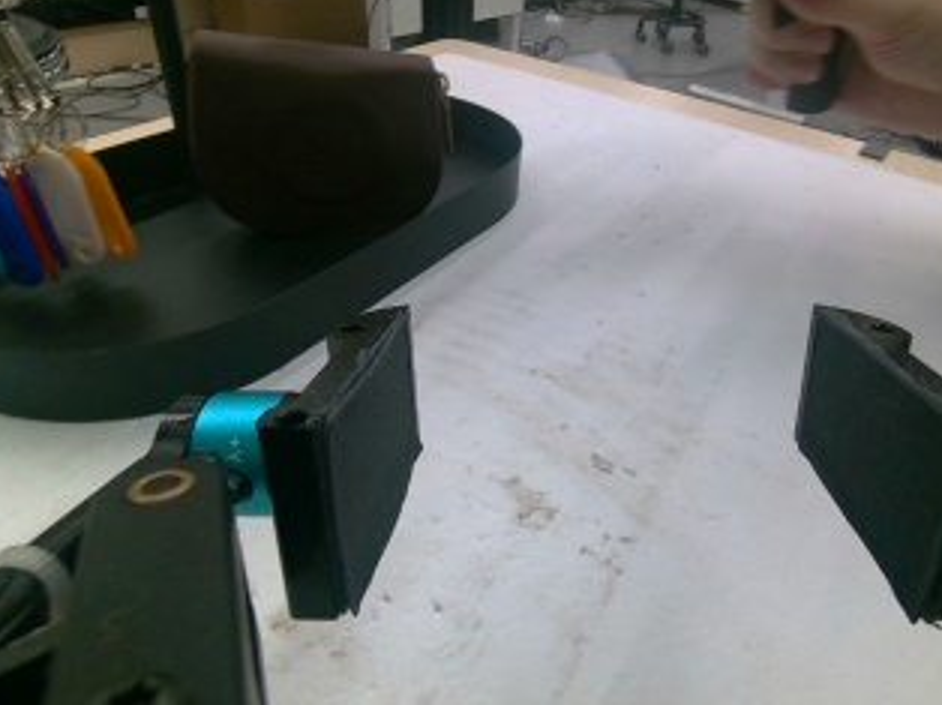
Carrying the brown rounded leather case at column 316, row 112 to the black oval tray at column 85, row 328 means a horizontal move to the left in the frame.
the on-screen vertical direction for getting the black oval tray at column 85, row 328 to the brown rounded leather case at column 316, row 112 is up
